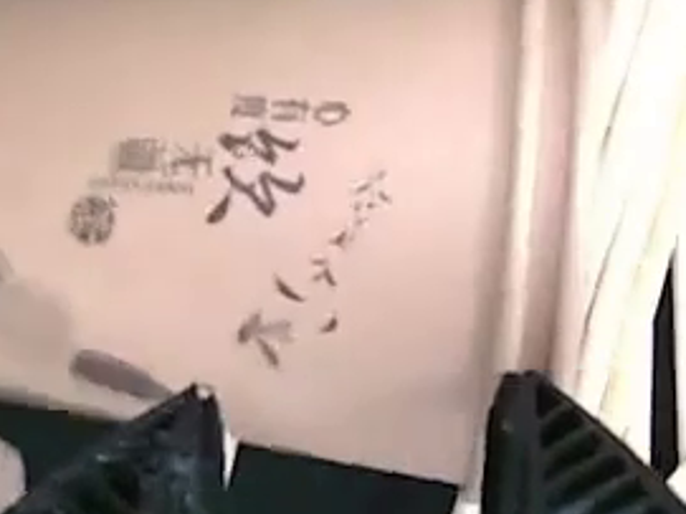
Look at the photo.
**How far off is the point at (507,350) from the point at (469,355)? I need it in centimetres.**
approximately 0.5 centimeters

**How far off is the point at (618,310) from the point at (322,510)? I need it in centimetres.**
approximately 6.6 centimeters

**How far off is the point at (74,426) from the point at (497,300)? I need it in centimetres.**
approximately 9.3 centimeters

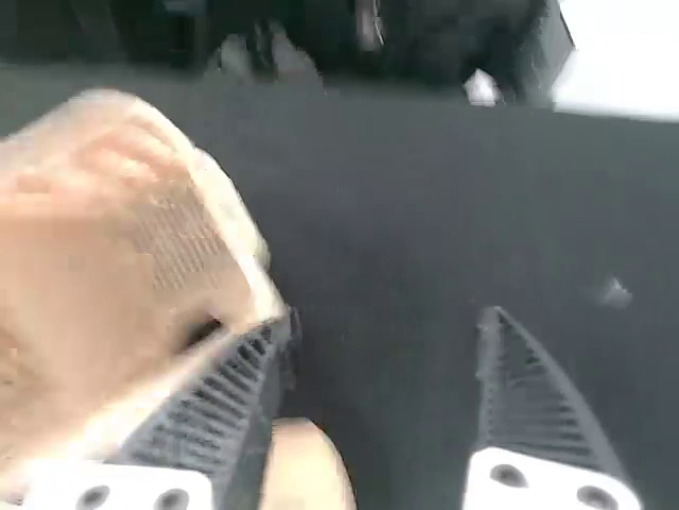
**How far off is the point at (638,396) from the point at (249,103)? I need it in centimetres.**
approximately 32.8 centimeters

**How far off is the point at (572,439) from the point at (335,137)? I need it in centimetres.**
approximately 30.6 centimeters

**How far off is the point at (619,154) from the point at (219,100)? I need it in centimetres.**
approximately 30.4 centimeters

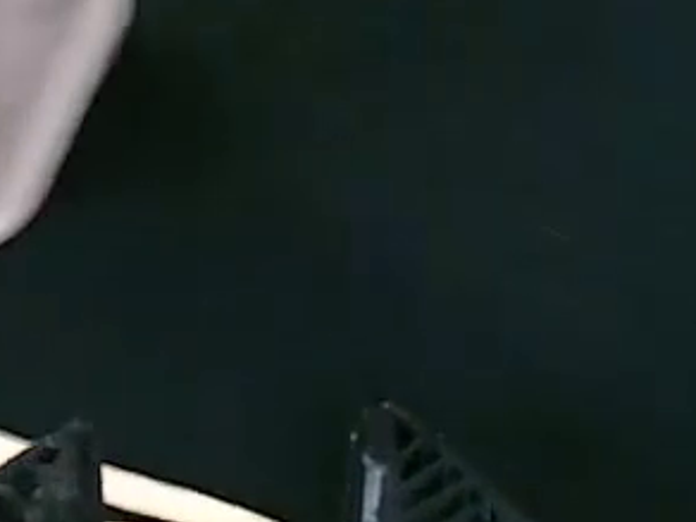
**How far off is the point at (454,520) from the point at (680,396)? I need it in centimetres.**
approximately 10.0 centimeters

**How far off is the point at (275,199) from the point at (361,365)? I need it in centimetres.**
approximately 3.5 centimeters

**How far off is the point at (616,58) from the point at (77,210)? I need it in centimetres.**
approximately 10.7 centimeters

